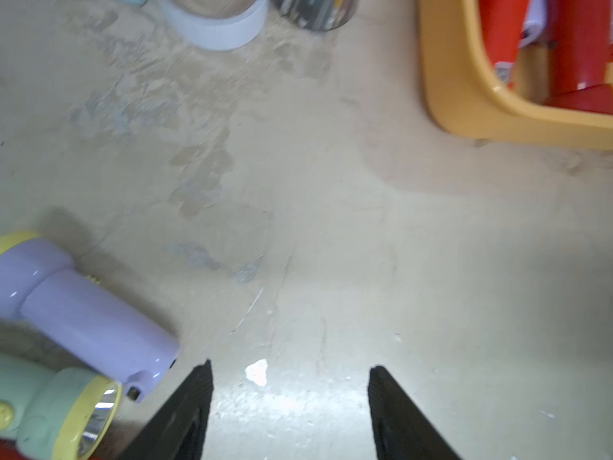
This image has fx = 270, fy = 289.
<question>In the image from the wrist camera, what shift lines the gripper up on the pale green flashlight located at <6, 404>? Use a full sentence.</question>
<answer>Getting the TCP in line with the pale green flashlight located at <6, 404> takes 15.6 cm to the left and 5.6 cm down.</answer>
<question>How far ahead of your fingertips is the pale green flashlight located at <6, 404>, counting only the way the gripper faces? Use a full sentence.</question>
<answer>The approach depth from the fingertips to the pale green flashlight located at <6, 404> is about 2.7 cm.</answer>
